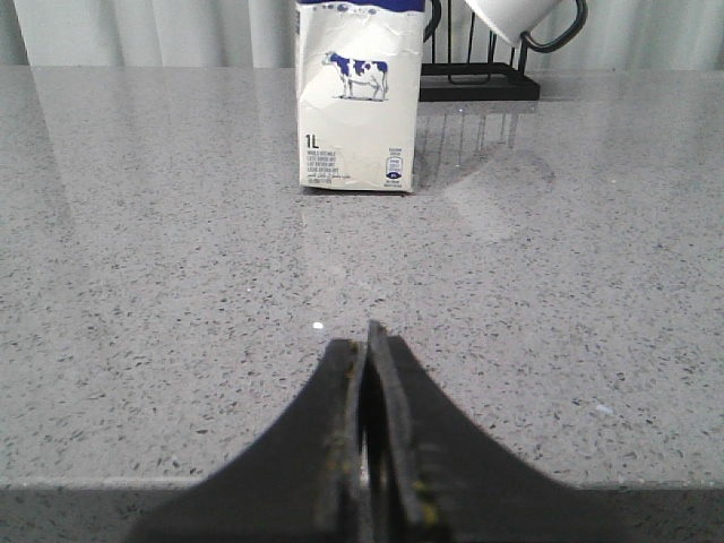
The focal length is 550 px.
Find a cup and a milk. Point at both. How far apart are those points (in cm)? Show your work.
Cup: pixel (511, 19), depth ≈ 52.5 cm
Milk: pixel (358, 48), depth ≈ 31.8 cm
Offset across the image ≈ 17.4 cm
Depth offset = 52.5 - 31.8 = 20.7 cm
Distance = √(offset across the image² + depth offset²) = √(17.4² + 20.7²) = 27.0 cm
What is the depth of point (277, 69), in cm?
72.7
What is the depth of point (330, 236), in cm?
31.2
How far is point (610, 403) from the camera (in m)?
0.20
